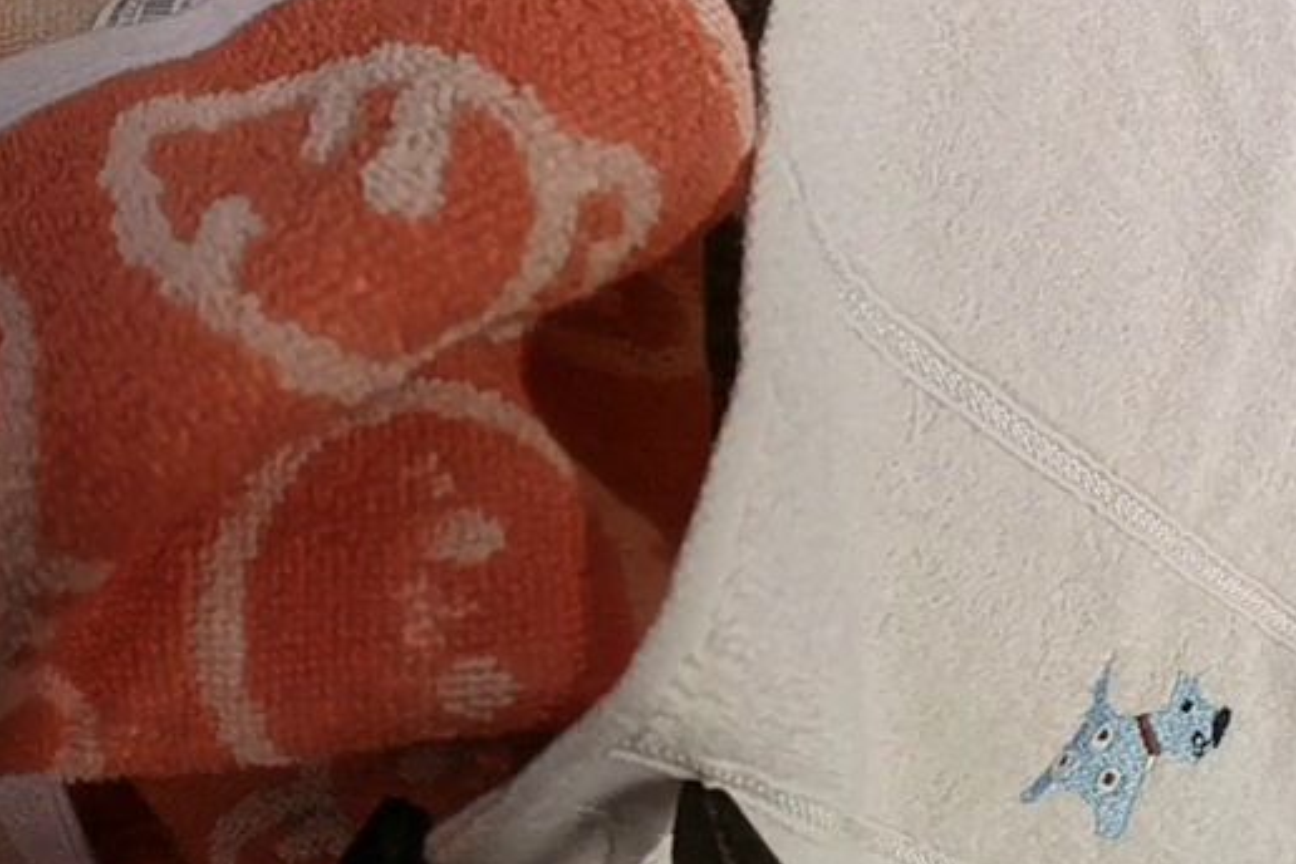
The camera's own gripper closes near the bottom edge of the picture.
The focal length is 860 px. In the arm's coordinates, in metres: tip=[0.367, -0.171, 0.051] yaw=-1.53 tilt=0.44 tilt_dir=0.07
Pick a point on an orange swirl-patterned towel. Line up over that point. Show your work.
Orange swirl-patterned towel: pixel (259, 400)
Going straight down, the gripper lands at: (557, 831)
Error right in the picture ≈ -0.022 m
Error up in the picture ≈ 0.052 m
Picture right, in the arm's axes = (cos(yaw), sin(yaw)) = (cos(-1.53), sin(-1.53)) = (0.041, -0.999)
Picture up, in the arm's axes = (-sin(yaw), cos(yaw)) = (0.999, 0.041)
Move = error right * picture right + error up * picture up = -0.022 * (0.041, -0.999) + 0.052 * (0.999, 0.041) = (0.051, 0.024) m
New position = tip + move = (0.367, -0.171) + (0.051, 0.024) = (0.418, -0.147) m
Length of the move = sqrt(0.051^2 + 0.024^2) = 0.056 m
Lined up before moving (within 0.02 m)? 0.056 >= 0.02, so no
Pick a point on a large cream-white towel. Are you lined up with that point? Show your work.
Large cream-white towel: pixel (1010, 272)
Going straight down, the gripper lands at: (557, 831)
Error right in the picture ≈ 0.075 m
Error up in the picture ≈ 0.070 m
Picture right, in the arm's axes = (cos(yaw), sin(yaw)) = (cos(-1.53), sin(-1.53)) = (0.041, -0.999)
Picture up, in the arm's axes = (-sin(yaw), cos(yaw)) = (0.999, 0.041)
Move = error right * picture right + error up * picture up = 0.075 * (0.041, -0.999) + 0.070 * (0.999, 0.041) = (0.073, -0.072) m
New position = tip + move = (0.367, -0.171) + (0.073, -0.072) = (0.440, -0.243) m
Length of the move = sqrt(0.073^2 + (-0.072)^2) = 0.103 m
Lined up (within 0.02 m)? 0.103 >= 0.02, so no
